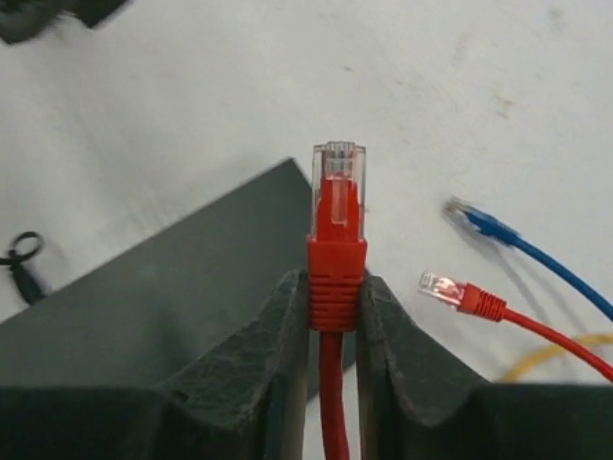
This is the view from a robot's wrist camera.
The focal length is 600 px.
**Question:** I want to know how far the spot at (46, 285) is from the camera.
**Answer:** 271 mm

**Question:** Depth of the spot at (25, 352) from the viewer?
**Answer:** 239 mm

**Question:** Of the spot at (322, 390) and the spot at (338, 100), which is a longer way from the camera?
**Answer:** the spot at (338, 100)

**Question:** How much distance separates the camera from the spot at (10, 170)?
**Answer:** 278 mm

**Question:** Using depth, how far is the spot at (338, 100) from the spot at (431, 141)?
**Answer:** 62 mm

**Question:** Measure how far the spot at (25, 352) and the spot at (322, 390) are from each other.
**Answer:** 152 mm

